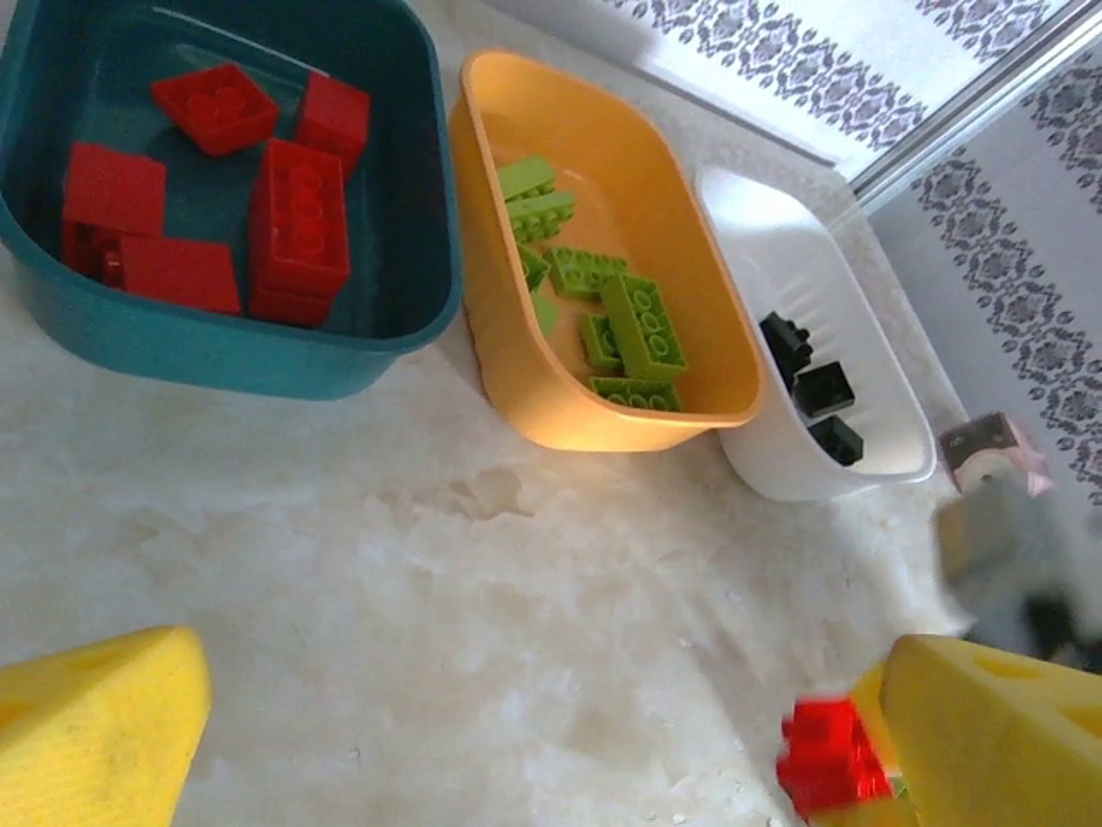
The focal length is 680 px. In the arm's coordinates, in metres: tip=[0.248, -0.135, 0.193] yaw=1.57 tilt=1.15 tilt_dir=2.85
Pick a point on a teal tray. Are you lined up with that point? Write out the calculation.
Teal tray: pixel (224, 354)
Spot straight below the gripper: (236, 788)
Gap right in the picture ≈ -0.048 m
Gap up in the picture ≈ 0.130 m
Picture right, in the arm's axes = (cos(yaw), sin(yaw)) = (cos(1.57), sin(1.57)) = (0.001, 1.000)
Picture up, in the arm's axes = (-sin(yaw), cos(yaw)) = (-1.000, 0.001)
Move = gap right · picture right + gap up · picture up = -0.048 · (0.001, 1.000) + 0.130 · (-1.000, 0.001) = (-0.130, -0.048) m
Goal = tip + move = (0.248, -0.135) + (-0.130, -0.048) = (0.118, -0.183) m
Length of the move = √((-0.130)² + (-0.048)²) = 0.139 m
Lined up (within 0.02 m)? 0.139 ≥ 0.02, so no
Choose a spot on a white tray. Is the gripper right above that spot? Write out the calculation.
White tray: pixel (775, 431)
Spot straight below the gripper: (236, 788)
Gap right in the picture ≈ 0.238 m
Gap up in the picture ≈ 0.196 m
Picture right, in the arm's axes = (cos(yaw), sin(yaw)) = (cos(1.57), sin(1.57)) = (0.001, 1.000)
Picture up, in the arm's axes = (-sin(yaw), cos(yaw)) = (-1.000, 0.001)
Move = gap right · picture right + gap up · picture up = 0.238 · (0.001, 1.000) + 0.196 · (-1.000, 0.001) = (-0.196, 0.238) m
Goal = tip + move = (0.248, -0.135) + (-0.196, 0.238) = (0.052, 0.103) m
Length of the move = √((-0.196)² + 0.238²) = 0.308 m
Lined up (within 0.02 m)? 0.308 ≥ 0.02, so no
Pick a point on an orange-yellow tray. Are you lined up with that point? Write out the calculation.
Orange-yellow tray: pixel (517, 345)
Spot straight below the gripper: (236, 788)
Gap right in the picture ≈ 0.066 m
Gap up in the picture ≈ 0.181 m
Picture right, in the arm's axes = (cos(yaw), sin(yaw)) = (cos(1.57), sin(1.57)) = (0.001, 1.000)
Picture up, in the arm's axes = (-sin(yaw), cos(yaw)) = (-1.000, 0.001)
Move = gap right · picture right + gap up · picture up = 0.066 · (0.001, 1.000) + 0.181 · (-1.000, 0.001) = (-0.181, 0.066) m
Goal = tip + move = (0.248, -0.135) + (-0.181, 0.066) = (0.067, -0.069) m
Length of the move = √((-0.181)² + 0.066²) = 0.193 m
Lined up (within 0.02 m)? 0.193 ≥ 0.02, so no
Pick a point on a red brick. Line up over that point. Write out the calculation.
Red brick: pixel (835, 758)
Spot straight below the gripper: (236, 788)
Gap right in the picture ≈ 0.152 m
Gap up in the picture ≈ 0.009 m
Picture right, in the arm's axes = (cos(yaw), sin(yaw)) = (cos(1.57), sin(1.57)) = (0.001, 1.000)
Picture up, in the arm's axes = (-sin(yaw), cos(yaw)) = (-1.000, 0.001)
Move = gap right · picture right + gap up · picture up = 0.152 · (0.001, 1.000) + 0.009 · (-1.000, 0.001) = (-0.009, 0.152) m
Goal = tip + move = (0.248, -0.135) + (-0.009, 0.152) = (0.239, 0.017) m
Length of the move = √((-0.009)² + 0.152²) = 0.152 m
Lined up to begin with (within 0.02 m)? 0.152 ≥ 0.02, so no
